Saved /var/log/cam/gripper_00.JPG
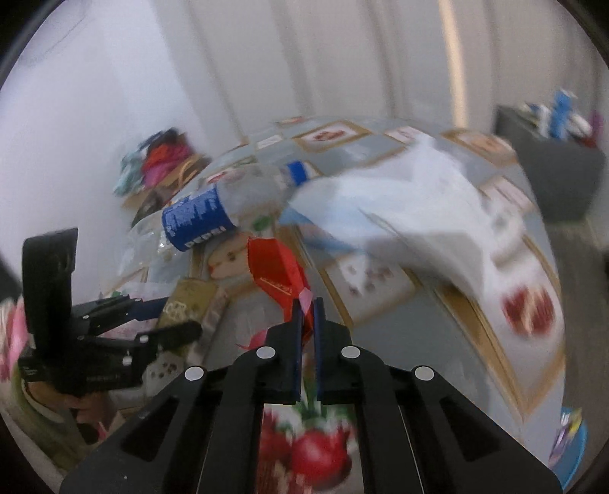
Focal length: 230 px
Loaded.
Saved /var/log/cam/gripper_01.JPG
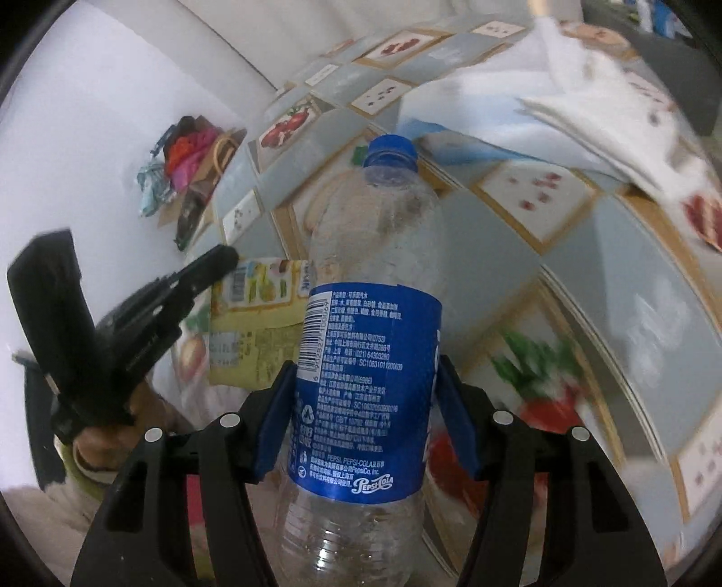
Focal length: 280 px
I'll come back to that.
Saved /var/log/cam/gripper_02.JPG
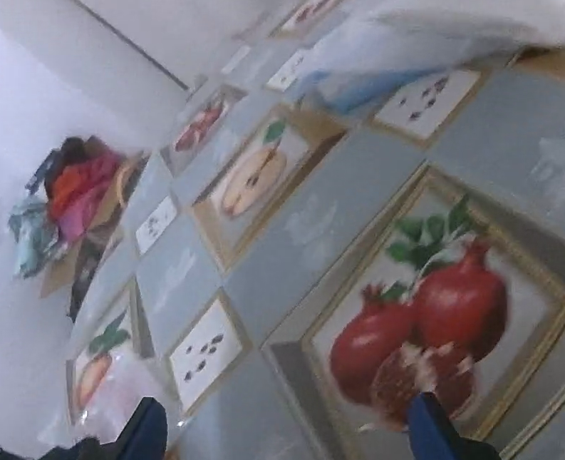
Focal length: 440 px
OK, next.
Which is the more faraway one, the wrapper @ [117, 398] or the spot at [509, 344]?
wrapper @ [117, 398]
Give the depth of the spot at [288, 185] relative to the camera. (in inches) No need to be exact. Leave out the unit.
12
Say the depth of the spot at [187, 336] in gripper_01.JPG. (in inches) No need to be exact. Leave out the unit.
11
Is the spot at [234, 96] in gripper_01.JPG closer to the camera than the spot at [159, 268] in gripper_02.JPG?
No.
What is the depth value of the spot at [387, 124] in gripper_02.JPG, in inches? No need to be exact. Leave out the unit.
10
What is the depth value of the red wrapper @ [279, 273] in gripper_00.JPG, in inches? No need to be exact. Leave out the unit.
6
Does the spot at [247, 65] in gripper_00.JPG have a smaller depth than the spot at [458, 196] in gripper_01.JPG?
No.
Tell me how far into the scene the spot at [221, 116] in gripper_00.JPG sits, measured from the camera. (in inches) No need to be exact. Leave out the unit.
41
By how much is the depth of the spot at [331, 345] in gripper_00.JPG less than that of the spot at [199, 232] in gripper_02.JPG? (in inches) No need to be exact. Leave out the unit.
11
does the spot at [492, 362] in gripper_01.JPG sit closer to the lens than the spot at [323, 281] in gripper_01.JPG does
No.
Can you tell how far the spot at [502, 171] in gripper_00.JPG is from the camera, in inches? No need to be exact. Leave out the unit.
10
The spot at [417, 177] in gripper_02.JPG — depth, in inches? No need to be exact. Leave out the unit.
9
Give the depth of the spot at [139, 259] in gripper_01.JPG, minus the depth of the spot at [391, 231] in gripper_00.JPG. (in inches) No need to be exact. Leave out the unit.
33
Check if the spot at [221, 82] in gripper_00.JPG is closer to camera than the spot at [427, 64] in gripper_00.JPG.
No.
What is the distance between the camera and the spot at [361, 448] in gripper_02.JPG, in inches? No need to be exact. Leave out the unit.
6
